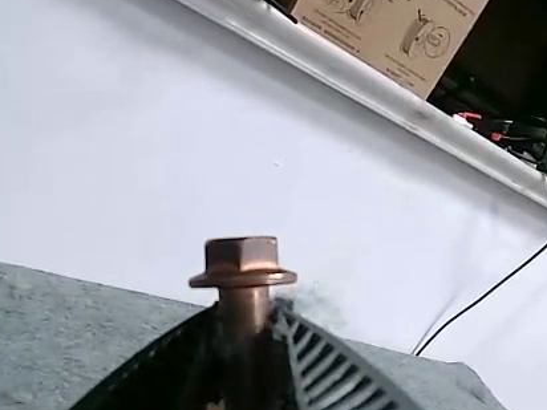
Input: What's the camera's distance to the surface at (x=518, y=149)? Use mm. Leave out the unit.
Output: 686
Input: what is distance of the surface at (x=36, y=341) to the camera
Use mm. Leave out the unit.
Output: 362
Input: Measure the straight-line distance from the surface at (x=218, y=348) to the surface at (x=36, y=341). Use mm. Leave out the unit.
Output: 282
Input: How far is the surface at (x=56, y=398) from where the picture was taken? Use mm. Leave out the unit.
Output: 325
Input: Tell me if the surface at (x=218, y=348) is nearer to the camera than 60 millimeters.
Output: No.
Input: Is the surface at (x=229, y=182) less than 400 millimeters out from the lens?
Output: No.
